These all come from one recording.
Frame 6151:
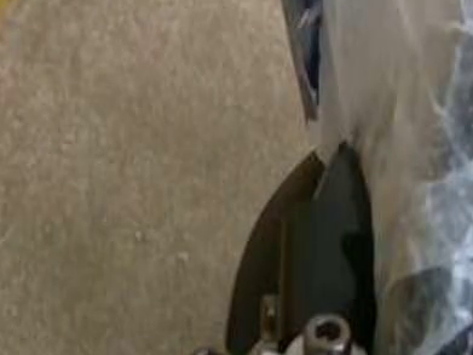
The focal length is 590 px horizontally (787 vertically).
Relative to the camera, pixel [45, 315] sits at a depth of 41.1 centimetres.
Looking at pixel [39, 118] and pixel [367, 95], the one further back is pixel [39, 118].
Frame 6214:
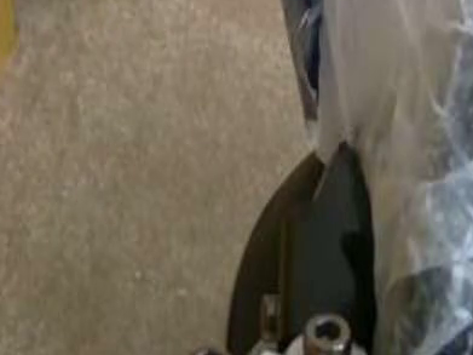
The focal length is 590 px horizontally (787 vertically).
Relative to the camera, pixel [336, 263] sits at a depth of 11.7 centimetres.
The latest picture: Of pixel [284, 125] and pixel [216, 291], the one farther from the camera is pixel [284, 125].
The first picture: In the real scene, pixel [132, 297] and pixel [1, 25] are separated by 19.5 centimetres, point to point.
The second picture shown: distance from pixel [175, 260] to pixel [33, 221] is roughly 10.7 centimetres
